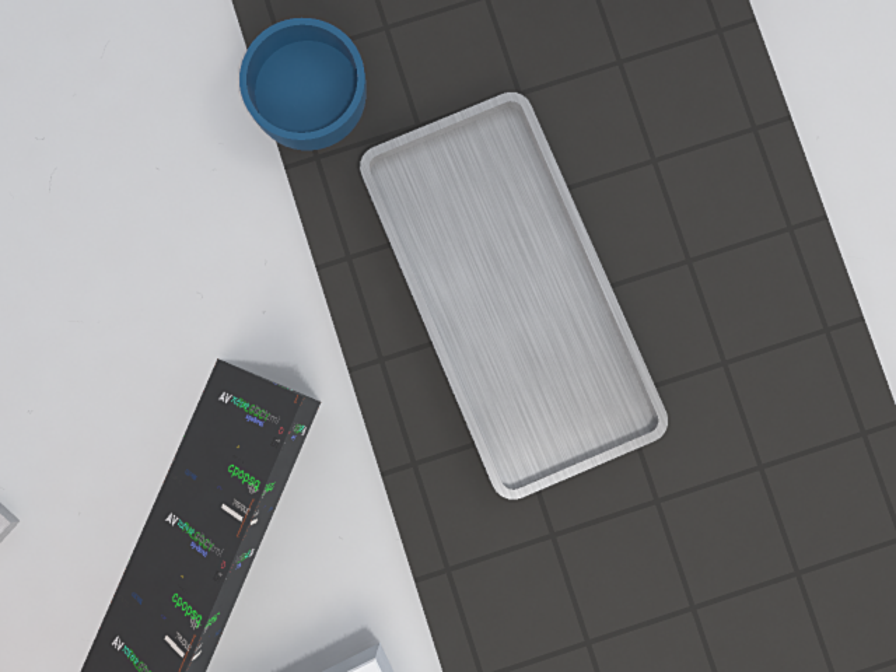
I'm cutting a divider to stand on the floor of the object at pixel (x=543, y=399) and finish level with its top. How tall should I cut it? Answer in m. 0.008 m
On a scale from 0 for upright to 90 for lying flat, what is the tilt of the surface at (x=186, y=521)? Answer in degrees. 41°
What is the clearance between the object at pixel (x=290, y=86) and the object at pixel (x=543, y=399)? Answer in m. 0.013 m
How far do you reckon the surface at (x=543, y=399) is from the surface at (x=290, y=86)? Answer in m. 0.173 m
